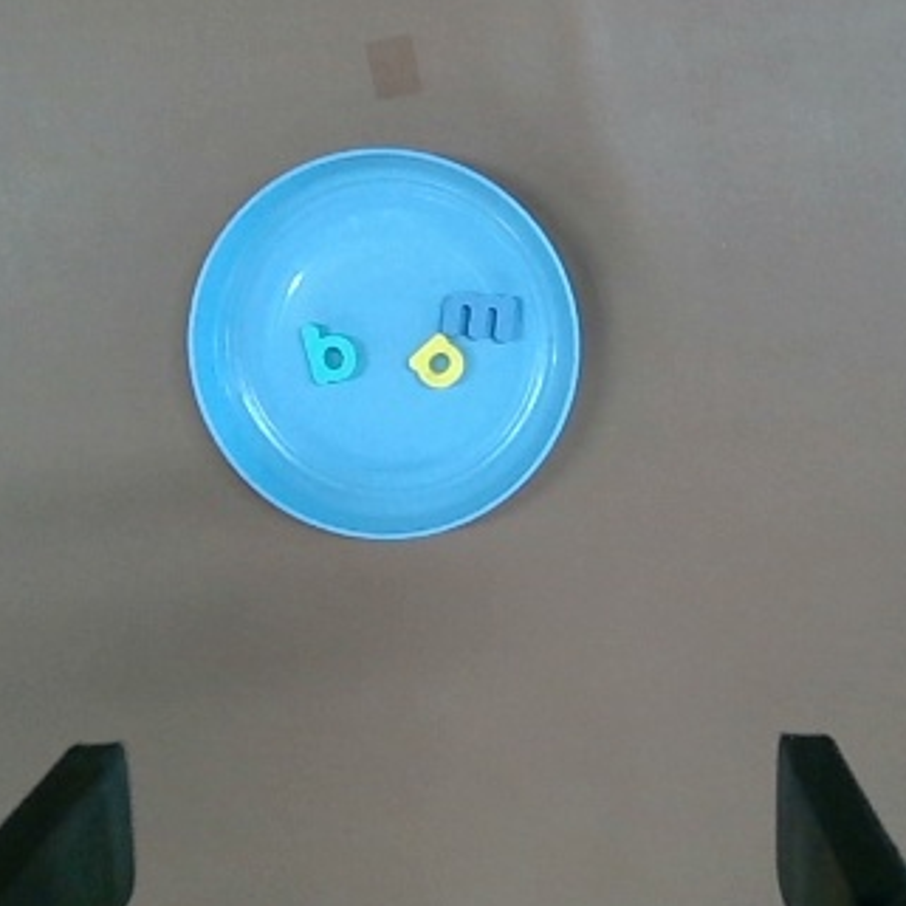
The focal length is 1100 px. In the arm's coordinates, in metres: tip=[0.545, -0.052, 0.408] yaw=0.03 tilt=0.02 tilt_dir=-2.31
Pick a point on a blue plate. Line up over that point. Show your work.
Blue plate: pixel (379, 430)
Where the gripper would land: (521, 383)
Error right in the picture ≈ -0.075 m
Error up in the picture ≈ -0.023 m
Picture right, in the arm's axes = (cos(yaw), sin(yaw)) = (cos(0.03), sin(0.03)) = (1.000, 0.030)
Picture up, in the arm's axes = (-sin(yaw), cos(yaw)) = (-0.030, 1.000)
Move = error right × picture right + error up × picture up = -0.075 × (1.000, 0.030) + (-0.023) × (-0.030, 1.000) = (-0.074, -0.025) m
New position = tip + move = (0.545, -0.052) + (-0.074, -0.025) = (0.471, -0.077) m
Distance to move = √((-0.074)² + (-0.025)²) = 0.078 m
Lined up to begin with (within 0.02 m)? 0.078 ≥ 0.02, so no
